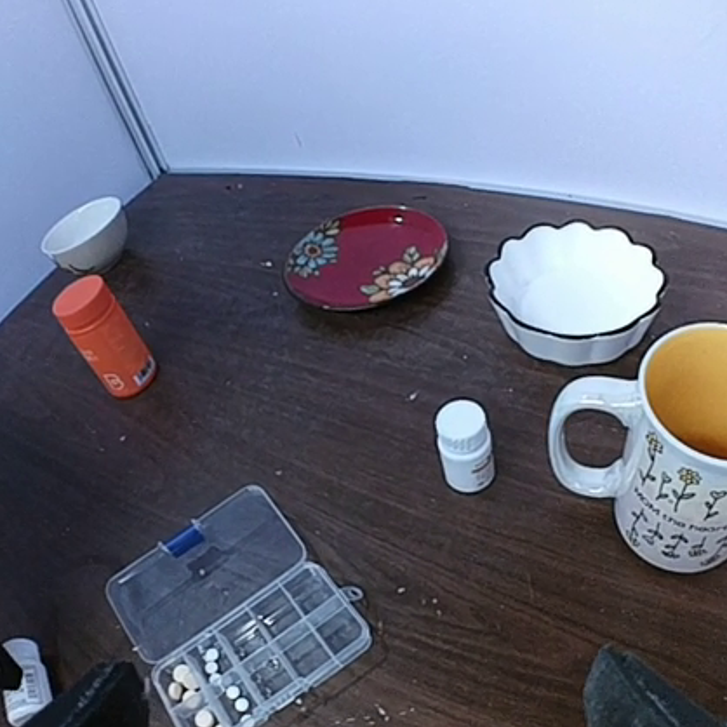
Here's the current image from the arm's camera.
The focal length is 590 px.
- Between the white-capped bottle at pixel x=461, y=420 and the orange bottle at pixel x=87, y=308, which has the larger pixel column number, counting from the image's left edge: the white-capped bottle at pixel x=461, y=420 or the orange bottle at pixel x=87, y=308?
- the white-capped bottle
- If this photo were rotated 180 degrees, which would then sit nearer the top edge, the orange bottle at pixel x=87, y=308 or the white-capped bottle at pixel x=461, y=420?
- the white-capped bottle
- If a hook dragged the white bowl at pixel x=578, y=289 horizontally until it lined up with the picture's centre, would it move left or right?
- left
